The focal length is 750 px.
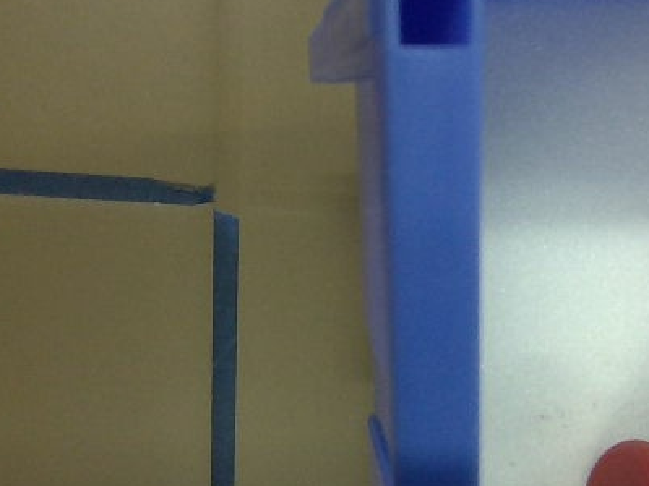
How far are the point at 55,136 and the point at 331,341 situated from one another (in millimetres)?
137

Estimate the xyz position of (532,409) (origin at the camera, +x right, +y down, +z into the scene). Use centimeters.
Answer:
(7.4, 5.9, 26.1)

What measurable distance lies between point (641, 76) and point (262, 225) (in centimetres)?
15.4

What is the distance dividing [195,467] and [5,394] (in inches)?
3.32

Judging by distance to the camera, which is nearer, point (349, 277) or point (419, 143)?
point (419, 143)

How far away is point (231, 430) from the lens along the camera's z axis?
323 mm

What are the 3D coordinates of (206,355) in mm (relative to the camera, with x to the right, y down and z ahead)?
(-49, 48, 318)

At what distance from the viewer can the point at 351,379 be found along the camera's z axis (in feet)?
1.049

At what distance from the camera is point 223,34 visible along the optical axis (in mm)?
298

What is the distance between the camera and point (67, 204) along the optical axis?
0.310 metres

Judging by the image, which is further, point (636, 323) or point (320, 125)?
point (320, 125)

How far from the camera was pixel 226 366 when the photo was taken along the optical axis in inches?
12.57

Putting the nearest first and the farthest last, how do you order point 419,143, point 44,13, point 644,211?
1. point 419,143
2. point 644,211
3. point 44,13

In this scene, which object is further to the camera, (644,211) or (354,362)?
(354,362)

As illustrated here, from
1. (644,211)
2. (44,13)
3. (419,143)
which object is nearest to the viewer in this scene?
(419,143)

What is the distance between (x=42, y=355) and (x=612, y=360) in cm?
22.7

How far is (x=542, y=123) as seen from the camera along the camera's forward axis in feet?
0.798

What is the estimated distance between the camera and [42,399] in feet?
1.058

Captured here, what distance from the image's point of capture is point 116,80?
0.302 m

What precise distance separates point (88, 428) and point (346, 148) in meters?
0.161

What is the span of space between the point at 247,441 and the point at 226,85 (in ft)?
0.491

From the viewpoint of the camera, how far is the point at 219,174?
30.7cm

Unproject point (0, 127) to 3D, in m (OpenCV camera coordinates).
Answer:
(-0.126, -0.045, 0.305)
